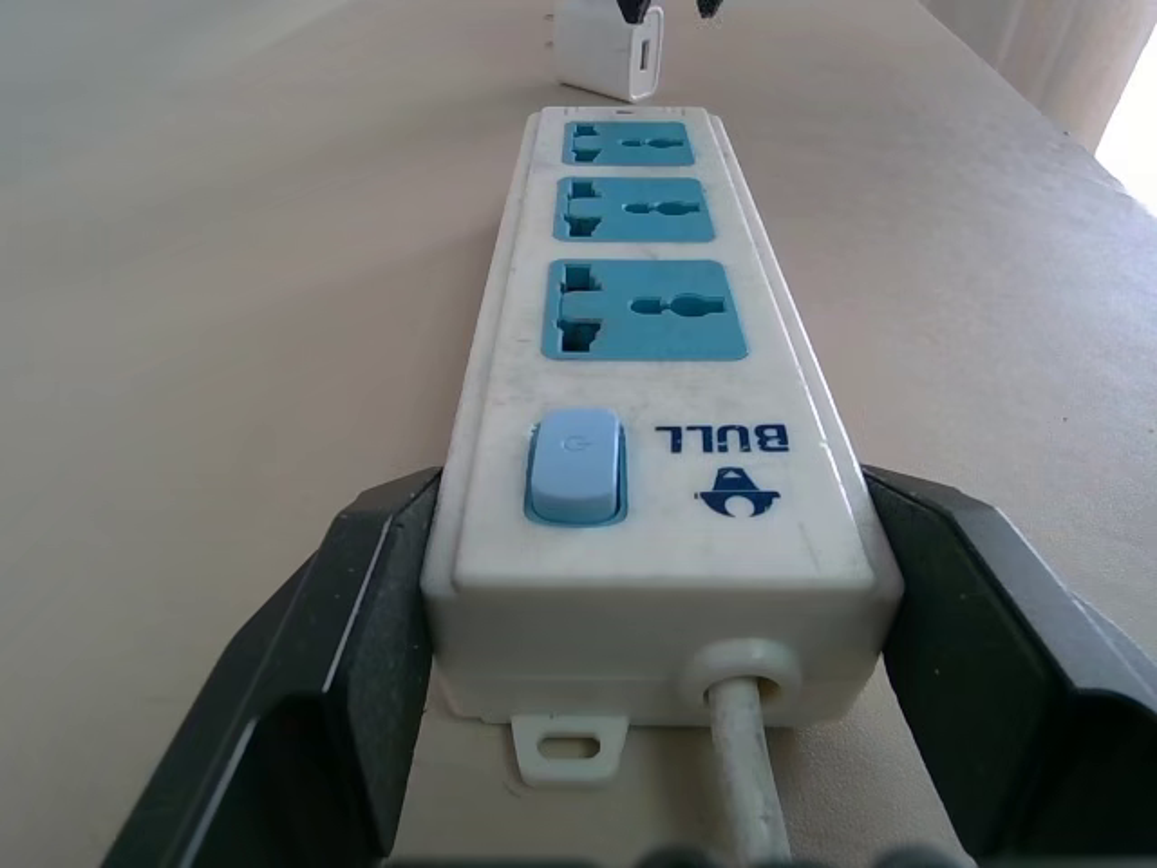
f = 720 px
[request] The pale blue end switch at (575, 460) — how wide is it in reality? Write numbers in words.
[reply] Eleven millimetres
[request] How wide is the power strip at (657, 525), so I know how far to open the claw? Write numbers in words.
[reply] Fifty-eight millimetres
